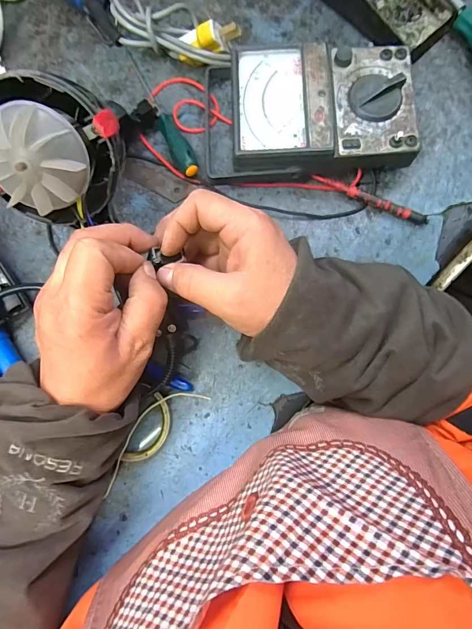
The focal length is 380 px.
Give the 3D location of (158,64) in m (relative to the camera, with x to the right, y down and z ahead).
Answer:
(-0.083, -0.268, 0.410)

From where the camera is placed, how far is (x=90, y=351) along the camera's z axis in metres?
0.236

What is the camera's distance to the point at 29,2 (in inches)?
16.96

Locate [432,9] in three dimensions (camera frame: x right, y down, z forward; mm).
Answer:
(199, -309, 387)

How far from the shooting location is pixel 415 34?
390 mm

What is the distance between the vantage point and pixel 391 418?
288 millimetres

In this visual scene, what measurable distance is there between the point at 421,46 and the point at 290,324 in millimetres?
343

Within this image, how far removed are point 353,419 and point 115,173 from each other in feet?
0.800

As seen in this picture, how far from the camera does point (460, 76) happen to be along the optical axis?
38.5 cm

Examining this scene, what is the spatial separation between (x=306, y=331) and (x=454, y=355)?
11.4cm

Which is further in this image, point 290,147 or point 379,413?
point 290,147

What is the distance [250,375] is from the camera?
35.6 cm

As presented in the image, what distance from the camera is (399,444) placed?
25.5 cm

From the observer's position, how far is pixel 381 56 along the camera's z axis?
0.351 m

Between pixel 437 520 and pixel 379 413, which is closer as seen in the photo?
pixel 437 520

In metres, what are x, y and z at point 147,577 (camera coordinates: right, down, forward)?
(-0.054, 0.160, 0.232)

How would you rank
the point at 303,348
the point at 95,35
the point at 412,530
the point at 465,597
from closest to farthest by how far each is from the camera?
the point at 465,597
the point at 412,530
the point at 303,348
the point at 95,35

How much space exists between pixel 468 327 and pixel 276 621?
23.8 cm

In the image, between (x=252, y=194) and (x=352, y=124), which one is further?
(x=252, y=194)

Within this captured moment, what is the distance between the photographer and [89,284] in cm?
22.8

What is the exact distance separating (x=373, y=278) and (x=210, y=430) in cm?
19.4

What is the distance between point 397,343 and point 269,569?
169 mm

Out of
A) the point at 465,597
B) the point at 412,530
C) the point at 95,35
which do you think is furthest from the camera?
the point at 95,35
